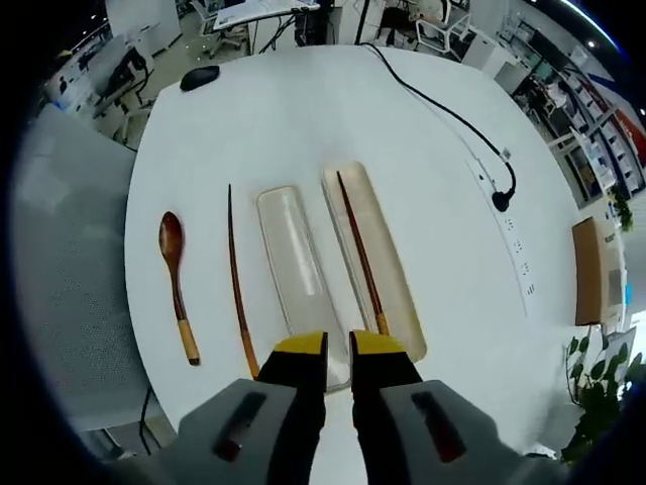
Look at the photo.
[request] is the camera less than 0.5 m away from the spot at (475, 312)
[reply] Yep
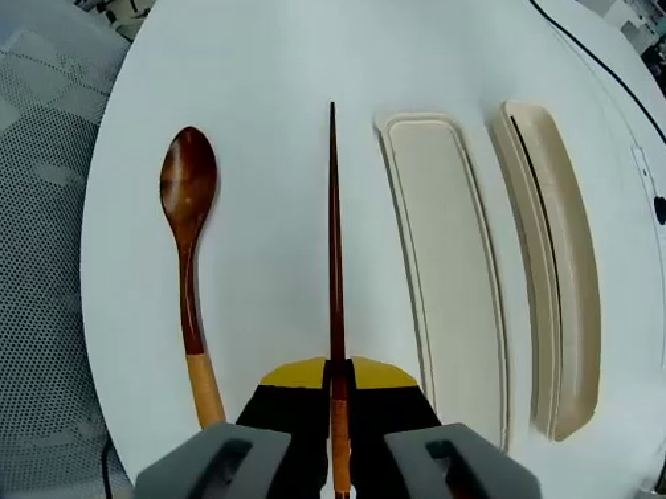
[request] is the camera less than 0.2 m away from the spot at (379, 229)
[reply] Yep
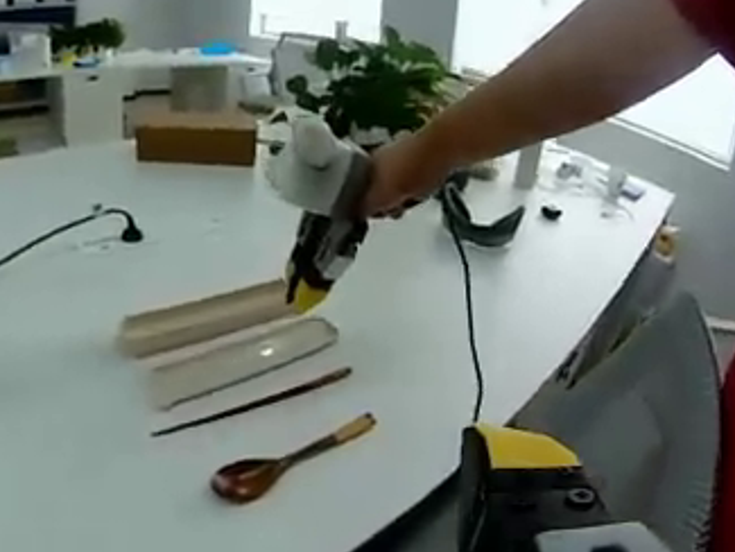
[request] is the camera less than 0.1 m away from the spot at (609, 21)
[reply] Nope
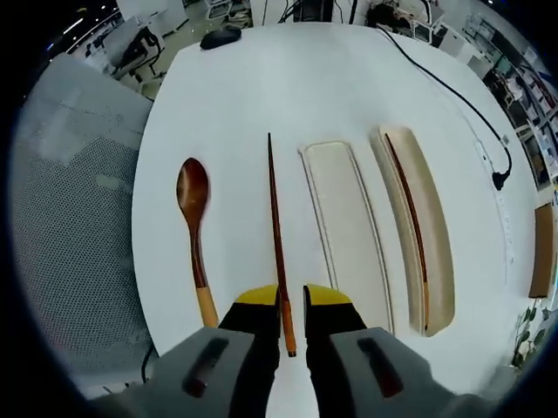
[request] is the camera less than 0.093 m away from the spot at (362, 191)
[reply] Nope
